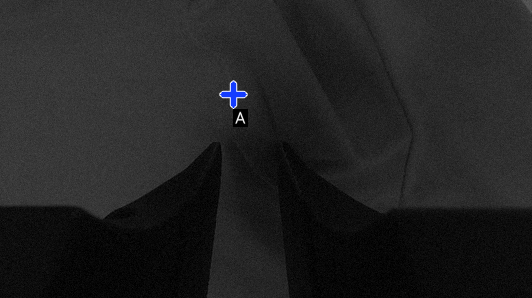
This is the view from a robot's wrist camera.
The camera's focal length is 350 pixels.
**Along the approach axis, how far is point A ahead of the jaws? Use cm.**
2.5 centimetres

